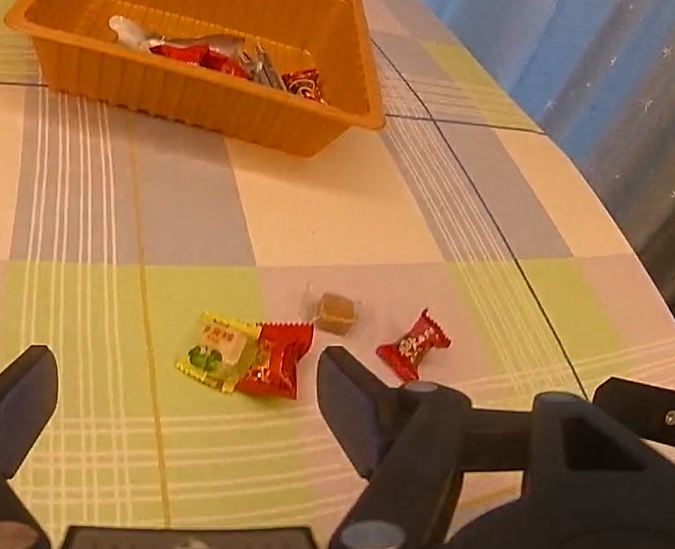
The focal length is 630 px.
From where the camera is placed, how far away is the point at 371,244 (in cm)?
43.8

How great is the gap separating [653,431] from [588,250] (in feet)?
1.19

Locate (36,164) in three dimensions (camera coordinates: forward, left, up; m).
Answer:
(0.366, 0.192, 0.069)

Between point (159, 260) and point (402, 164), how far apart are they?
0.24 m

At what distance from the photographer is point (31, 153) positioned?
0.37 meters

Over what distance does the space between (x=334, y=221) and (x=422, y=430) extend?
1.162ft

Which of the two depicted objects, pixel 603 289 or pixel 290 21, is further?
pixel 290 21

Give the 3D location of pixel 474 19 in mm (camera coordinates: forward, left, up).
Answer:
(1017, -255, 429)

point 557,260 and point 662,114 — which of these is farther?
point 662,114

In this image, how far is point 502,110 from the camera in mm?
663

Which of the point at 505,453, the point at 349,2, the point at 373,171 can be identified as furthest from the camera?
the point at 349,2

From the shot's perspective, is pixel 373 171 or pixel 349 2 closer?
pixel 373 171

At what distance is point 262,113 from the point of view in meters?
0.43

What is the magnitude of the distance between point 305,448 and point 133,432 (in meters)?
0.09

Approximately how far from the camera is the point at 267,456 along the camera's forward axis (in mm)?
302

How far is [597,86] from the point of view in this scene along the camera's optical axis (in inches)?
44.34

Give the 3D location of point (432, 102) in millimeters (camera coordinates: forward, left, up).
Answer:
(614, -100, 169)

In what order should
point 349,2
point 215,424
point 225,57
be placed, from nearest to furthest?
point 215,424 → point 225,57 → point 349,2

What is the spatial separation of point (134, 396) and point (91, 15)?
0.37m

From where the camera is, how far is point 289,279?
38.7 cm

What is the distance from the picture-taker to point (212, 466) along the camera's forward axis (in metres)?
0.29

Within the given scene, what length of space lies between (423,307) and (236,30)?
0.32m

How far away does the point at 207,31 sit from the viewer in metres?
0.54
